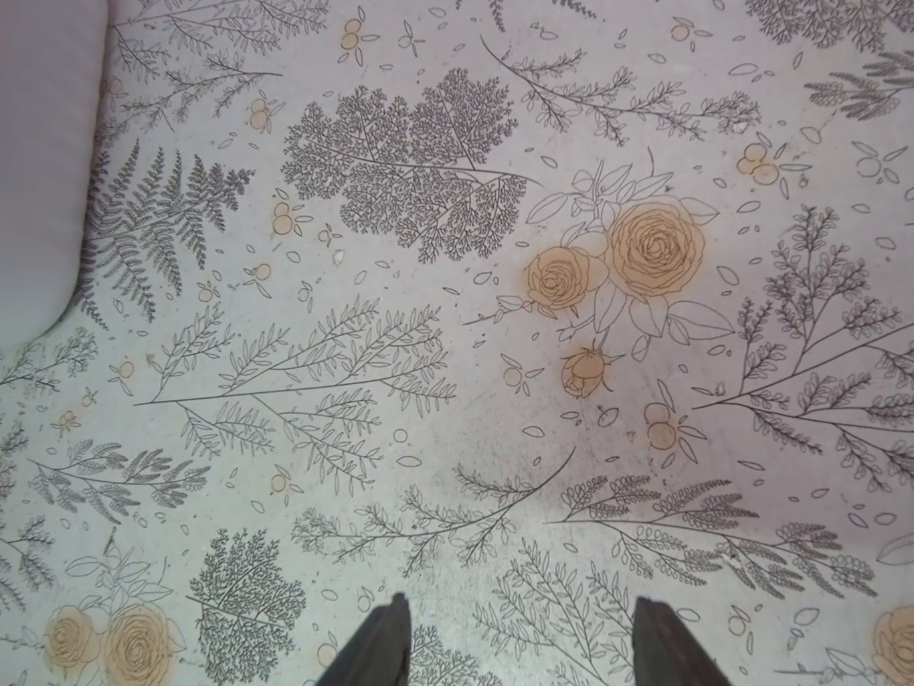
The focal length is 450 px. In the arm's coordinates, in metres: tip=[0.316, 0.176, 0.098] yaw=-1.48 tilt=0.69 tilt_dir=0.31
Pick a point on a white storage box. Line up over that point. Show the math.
White storage box: pixel (27, 233)
Going straight down, the gripper lands at: (556, 562)
Gap right in the picture ≈ -0.236 m
Gap up in the picture ≈ 0.131 m
Picture right, in the arm's axes = (cos(yaw), sin(yaw)) = (cos(-1.48), sin(-1.48)) = (0.091, -0.996)
Picture up, in the arm's axes = (-sin(yaw), cos(yaw)) = (0.996, 0.091)
Move = gap right · picture right + gap up · picture up = -0.236 · (0.091, -0.996) + 0.131 · (0.996, 0.091) = (0.109, 0.247) m
Target = tip + move = (0.316, 0.176) + (0.109, 0.247) = (0.425, 0.423) m
Length of the move = √(0.109² + 0.247²) = 0.270 m
Already lined up (within 0.02 m)? 0.270 ≥ 0.02, so no
